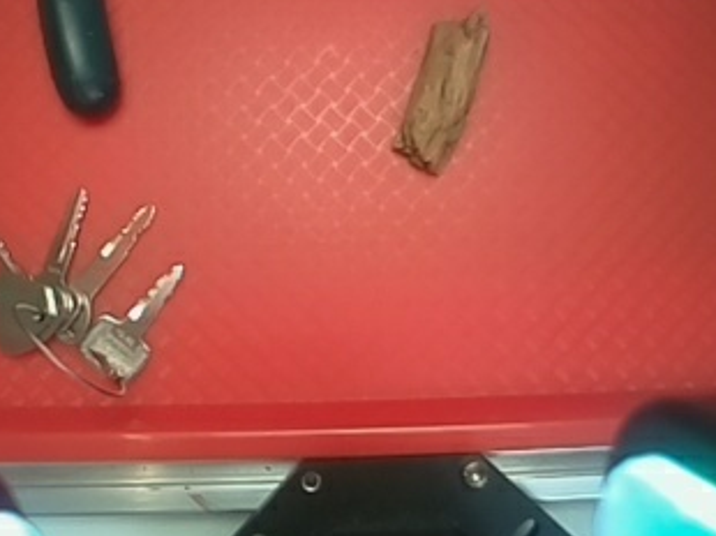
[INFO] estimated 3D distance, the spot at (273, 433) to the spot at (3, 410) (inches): 4
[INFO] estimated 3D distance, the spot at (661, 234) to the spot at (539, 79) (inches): 3
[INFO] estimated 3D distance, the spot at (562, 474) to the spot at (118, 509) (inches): 7
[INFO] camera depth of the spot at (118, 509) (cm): 28
